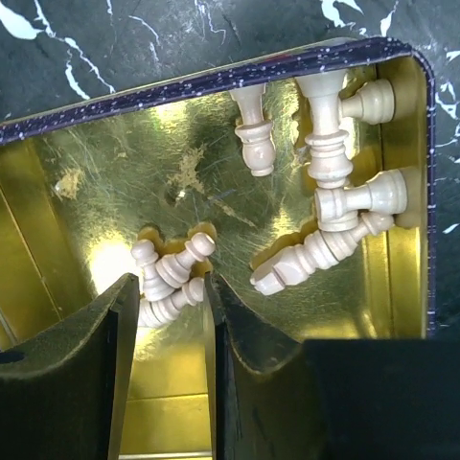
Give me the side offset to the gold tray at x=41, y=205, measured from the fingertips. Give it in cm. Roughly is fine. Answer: left 6
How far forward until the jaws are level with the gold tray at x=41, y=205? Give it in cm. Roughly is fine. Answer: 6
